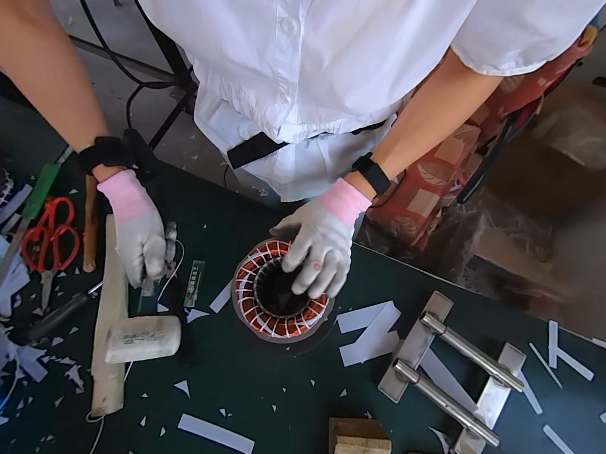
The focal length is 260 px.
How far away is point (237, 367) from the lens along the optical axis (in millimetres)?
445

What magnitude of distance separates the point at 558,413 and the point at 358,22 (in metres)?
0.642

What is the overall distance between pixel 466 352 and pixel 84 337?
0.665m

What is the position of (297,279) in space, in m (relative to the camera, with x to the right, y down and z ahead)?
(-0.006, 0.065, 0.314)

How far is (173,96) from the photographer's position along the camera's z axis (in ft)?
4.299

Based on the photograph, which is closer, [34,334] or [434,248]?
[34,334]

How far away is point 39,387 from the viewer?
42.4 cm

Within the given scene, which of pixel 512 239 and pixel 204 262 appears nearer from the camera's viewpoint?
pixel 204 262

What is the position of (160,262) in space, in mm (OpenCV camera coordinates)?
(-185, 47, 332)

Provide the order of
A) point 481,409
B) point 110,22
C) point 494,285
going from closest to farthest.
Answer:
point 481,409 < point 494,285 < point 110,22

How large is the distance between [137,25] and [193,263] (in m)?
1.856

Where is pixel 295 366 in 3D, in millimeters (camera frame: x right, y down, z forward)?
(-12, 245, 448)

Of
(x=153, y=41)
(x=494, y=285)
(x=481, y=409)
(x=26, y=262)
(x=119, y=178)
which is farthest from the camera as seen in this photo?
(x=153, y=41)

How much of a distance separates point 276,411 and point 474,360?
342mm

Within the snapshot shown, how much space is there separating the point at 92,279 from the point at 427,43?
60.1cm

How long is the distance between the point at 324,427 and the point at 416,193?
0.624m

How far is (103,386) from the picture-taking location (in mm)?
400

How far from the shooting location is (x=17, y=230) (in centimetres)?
48.6

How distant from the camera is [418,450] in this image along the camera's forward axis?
419mm

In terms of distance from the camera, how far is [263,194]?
57.9cm

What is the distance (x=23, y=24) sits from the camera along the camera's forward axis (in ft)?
0.847

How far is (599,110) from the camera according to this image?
3.352 ft
